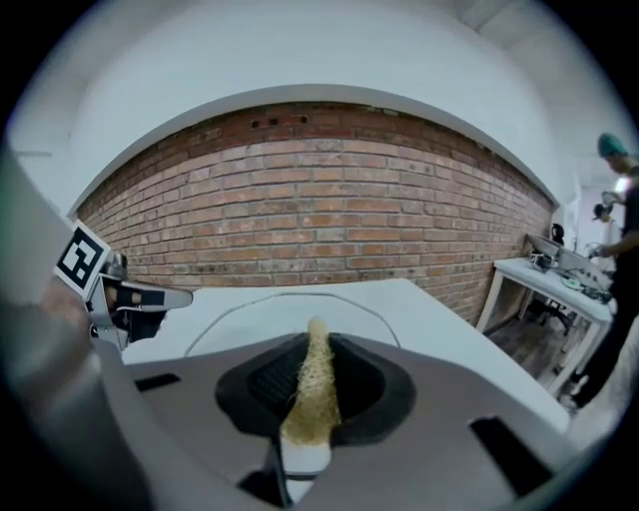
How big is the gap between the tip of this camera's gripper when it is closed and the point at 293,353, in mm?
26

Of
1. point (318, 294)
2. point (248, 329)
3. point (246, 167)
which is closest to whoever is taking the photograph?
point (248, 329)

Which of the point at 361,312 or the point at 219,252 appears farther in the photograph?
the point at 219,252

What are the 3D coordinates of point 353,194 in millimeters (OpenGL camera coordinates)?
(131, 247, -553)

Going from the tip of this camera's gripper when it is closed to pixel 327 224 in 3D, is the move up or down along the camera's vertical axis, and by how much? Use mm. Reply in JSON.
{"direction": "up", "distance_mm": 183}

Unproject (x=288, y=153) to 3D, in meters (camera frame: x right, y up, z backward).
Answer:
(-0.122, 0.397, -0.500)

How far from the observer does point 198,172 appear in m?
0.49

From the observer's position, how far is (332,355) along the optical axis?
0.10 m

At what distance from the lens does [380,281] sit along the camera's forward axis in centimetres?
52.2

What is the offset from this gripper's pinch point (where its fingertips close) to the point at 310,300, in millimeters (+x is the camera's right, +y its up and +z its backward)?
(-23, -73, -322)

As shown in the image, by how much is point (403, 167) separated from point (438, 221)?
0.990 ft

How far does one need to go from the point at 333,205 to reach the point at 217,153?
534mm

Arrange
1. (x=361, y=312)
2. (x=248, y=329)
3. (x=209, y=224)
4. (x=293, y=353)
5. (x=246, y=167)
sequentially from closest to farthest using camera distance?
1. (x=293, y=353)
2. (x=248, y=329)
3. (x=361, y=312)
4. (x=246, y=167)
5. (x=209, y=224)

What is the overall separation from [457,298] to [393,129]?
3.234 feet

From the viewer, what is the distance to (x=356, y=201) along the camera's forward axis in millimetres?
560

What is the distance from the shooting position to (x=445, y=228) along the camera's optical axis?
1.987 feet

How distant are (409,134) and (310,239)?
640mm

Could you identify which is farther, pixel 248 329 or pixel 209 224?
pixel 209 224

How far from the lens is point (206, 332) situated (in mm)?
291

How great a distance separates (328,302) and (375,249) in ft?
1.08

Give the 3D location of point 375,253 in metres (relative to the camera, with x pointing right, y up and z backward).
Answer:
(0.236, 0.019, -0.616)

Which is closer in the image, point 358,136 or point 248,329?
point 248,329

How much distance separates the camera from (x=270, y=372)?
2.37 inches

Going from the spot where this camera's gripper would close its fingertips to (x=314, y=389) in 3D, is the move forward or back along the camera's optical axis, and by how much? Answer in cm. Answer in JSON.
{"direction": "back", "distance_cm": 3.3}

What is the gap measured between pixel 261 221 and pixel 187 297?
44.7 cm

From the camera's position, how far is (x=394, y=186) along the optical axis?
55.0 cm

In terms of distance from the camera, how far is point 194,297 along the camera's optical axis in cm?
42.0
